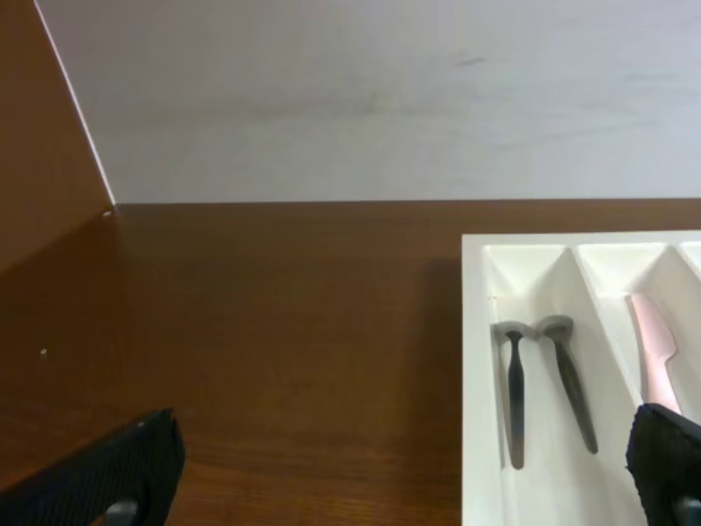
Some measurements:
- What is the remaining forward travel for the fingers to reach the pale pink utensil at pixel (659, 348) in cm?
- about 21.2 centimeters
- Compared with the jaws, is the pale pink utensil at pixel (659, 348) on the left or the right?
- right
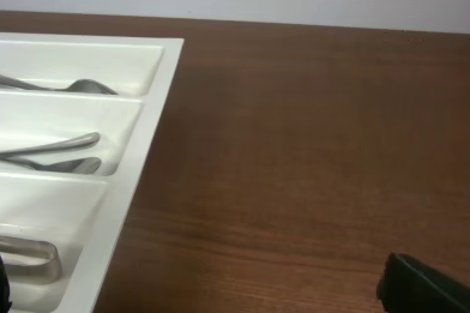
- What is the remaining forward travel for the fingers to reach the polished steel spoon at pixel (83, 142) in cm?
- about 25.3 centimeters
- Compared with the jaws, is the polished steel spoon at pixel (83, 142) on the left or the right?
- left
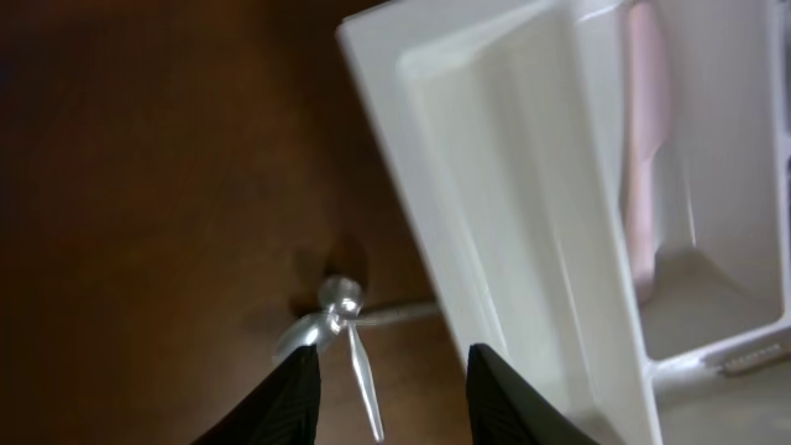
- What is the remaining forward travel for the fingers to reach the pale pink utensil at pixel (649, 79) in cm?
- about 16.0 centimeters
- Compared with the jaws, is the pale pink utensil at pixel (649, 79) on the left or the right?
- right
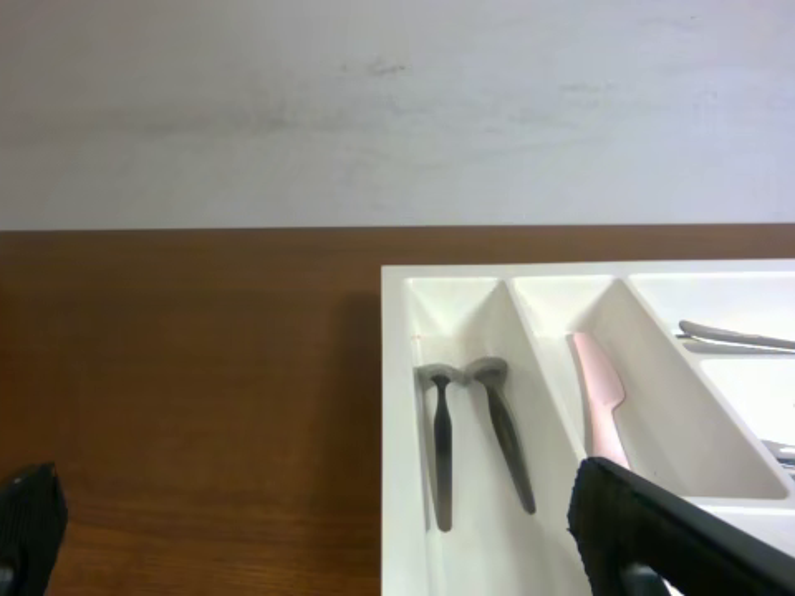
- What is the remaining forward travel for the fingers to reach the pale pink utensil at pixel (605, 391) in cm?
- about 21.5 centimeters
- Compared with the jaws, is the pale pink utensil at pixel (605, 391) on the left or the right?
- right
